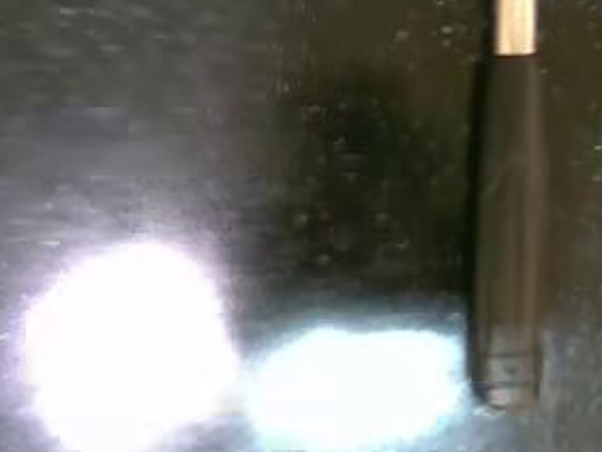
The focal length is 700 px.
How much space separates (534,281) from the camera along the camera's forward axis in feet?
0.51

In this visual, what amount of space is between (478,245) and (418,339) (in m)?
0.03

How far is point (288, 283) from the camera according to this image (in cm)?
16.8

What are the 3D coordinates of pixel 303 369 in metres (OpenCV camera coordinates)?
(0.001, 0.035, 0.170)

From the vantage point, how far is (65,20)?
0.17 meters

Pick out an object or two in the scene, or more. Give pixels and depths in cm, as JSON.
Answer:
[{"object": "hammer", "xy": [508, 223], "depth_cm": 15.5}]

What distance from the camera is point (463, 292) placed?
166mm

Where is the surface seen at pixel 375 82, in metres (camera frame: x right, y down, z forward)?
(0.018, -0.032, 0.162)

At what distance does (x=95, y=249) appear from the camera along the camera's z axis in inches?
6.71

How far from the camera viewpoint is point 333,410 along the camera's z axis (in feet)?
0.56

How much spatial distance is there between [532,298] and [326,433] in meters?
0.06

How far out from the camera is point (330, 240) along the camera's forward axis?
16.7 cm

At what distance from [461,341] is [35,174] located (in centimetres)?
10.6

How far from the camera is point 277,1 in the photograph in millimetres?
162

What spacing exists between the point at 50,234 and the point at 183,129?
3.9 cm
